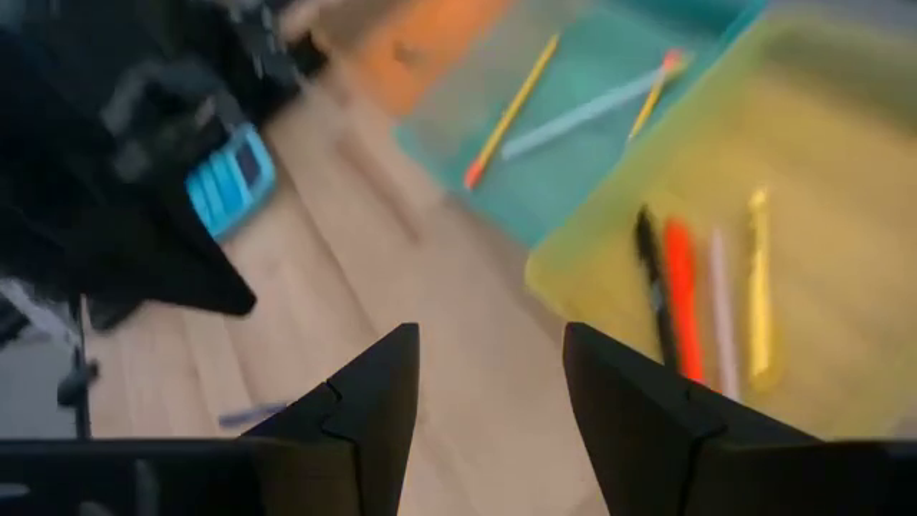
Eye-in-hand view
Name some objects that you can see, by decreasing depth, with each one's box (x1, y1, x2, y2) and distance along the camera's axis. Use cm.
1. light blue plastic object: [186, 125, 275, 241]; 55.5 cm
2. teal plastic tray: [397, 0, 764, 248]; 44.7 cm
3. yellow pencil: [464, 34, 560, 189]; 43.7 cm
4. yellow pencil: [628, 49, 682, 139]; 40.6 cm
5. black pen: [635, 206, 679, 371]; 33.8 cm
6. yellow plastic tray: [526, 16, 917, 437]; 33.7 cm
7. red pen: [665, 218, 705, 384]; 33.0 cm
8. white pen: [709, 228, 741, 401]; 30.5 cm
9. yellow pen: [748, 189, 775, 390]; 28.3 cm

